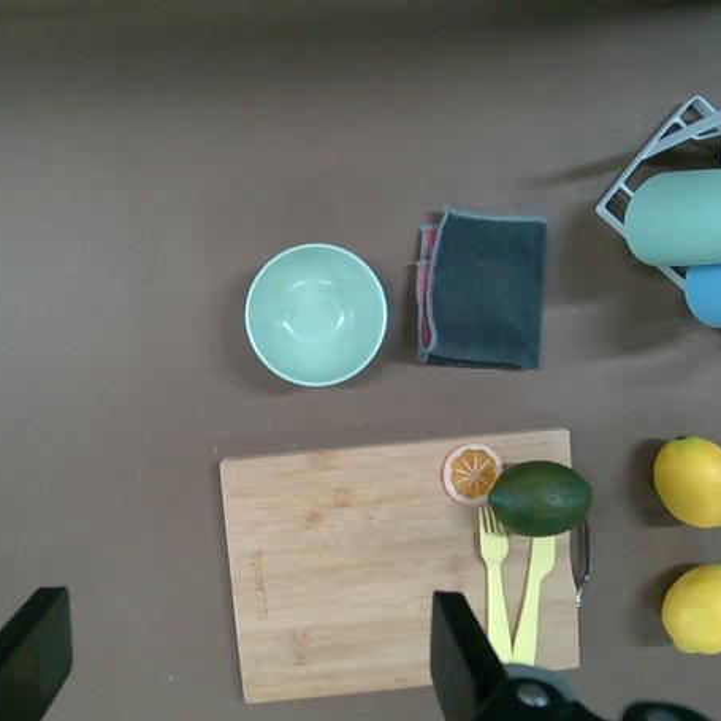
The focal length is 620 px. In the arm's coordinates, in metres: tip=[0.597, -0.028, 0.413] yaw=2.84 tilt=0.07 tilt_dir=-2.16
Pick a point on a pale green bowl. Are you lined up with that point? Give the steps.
Pale green bowl: at (317, 312)
Spot straight below the gripper: (273, 424)
Error right in the image ≈ 0.042 m
Error up in the image ≈ 0.103 m
Image right, in the arm's axes = (cos(yaw), sin(yaw)) = (cos(2.84), sin(2.84)) = (-0.955, 0.297)
Image up, in the arm's axes = (-sin(yaw), cos(yaw)) = (-0.297, -0.955)
Move = error right · image right + error up · image up = 0.042 · (-0.955, 0.297) + 0.103 · (-0.297, -0.955) = (-0.071, -0.086) m
Goal = tip + move = (0.597, -0.028) + (-0.071, -0.086) = (0.526, -0.114) m
Length of the move = √((-0.071)² + (-0.086)²) = 0.112 m
Lined up (within 0.02 m)? 0.112 ≥ 0.02, so no
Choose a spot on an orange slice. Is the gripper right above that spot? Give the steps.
Orange slice: at (473, 471)
Spot straight below the gripper: (273, 424)
Error right in the image ≈ 0.186 m
Error up in the image ≈ -0.045 m
Image right, in the arm's axes = (cos(yaw), sin(yaw)) = (cos(2.84), sin(2.84)) = (-0.955, 0.297)
Image up, in the arm's axes = (-sin(yaw), cos(yaw)) = (-0.297, -0.955)
Move = error right · image right + error up · image up = 0.186 · (-0.955, 0.297) + (-0.045) · (-0.297, -0.955) = (-0.164, 0.098) m
Goal = tip + move = (0.597, -0.028) + (-0.164, 0.098) = (0.433, 0.070) m
Length of the move = √((-0.164)² + 0.098²) = 0.191 m
Lined up (within 0.02 m)? 0.191 ≥ 0.02, so no
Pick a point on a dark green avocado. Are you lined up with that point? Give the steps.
Dark green avocado: at (541, 496)
Spot straight below the gripper: (273, 424)
Error right in the image ≈ 0.228 m
Error up in the image ≈ -0.057 m
Image right, in the arm's axes = (cos(yaw), sin(yaw)) = (cos(2.84), sin(2.84)) = (-0.955, 0.297)
Image up, in the arm's axes = (-sin(yaw), cos(yaw)) = (-0.297, -0.955)
Move = error right · image right + error up · image up = 0.228 · (-0.955, 0.297) + (-0.057) · (-0.297, -0.955) = (-0.201, 0.122) m
Goal = tip + move = (0.597, -0.028) + (-0.201, 0.122) = (0.396, 0.094) m
Length of the move = √((-0.201)² + 0.122²) = 0.235 m
Lined up (within 0.02 m)? 0.235 ≥ 0.02, so no
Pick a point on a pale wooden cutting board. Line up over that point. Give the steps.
Pale wooden cutting board: at (398, 564)
Spot straight below the gripper: (273, 424)
Error right in the image ≈ 0.117 m
Error up in the image ≈ -0.134 m
Image right, in the arm's axes = (cos(yaw), sin(yaw)) = (cos(2.84), sin(2.84)) = (-0.955, 0.297)
Image up, in the arm's axes = (-sin(yaw), cos(yaw)) = (-0.297, -0.955)
Move = error right · image right + error up · image up = 0.117 · (-0.955, 0.297) + (-0.134) · (-0.297, -0.955) = (-0.072, 0.163) m
Goal = tip + move = (0.597, -0.028) + (-0.072, 0.163) = (0.525, 0.135) m
Length of the move = √((-0.072)² + 0.163²) = 0.178 m
Lined up before the move (within 0.02 m)? 0.178 ≥ 0.02, so no
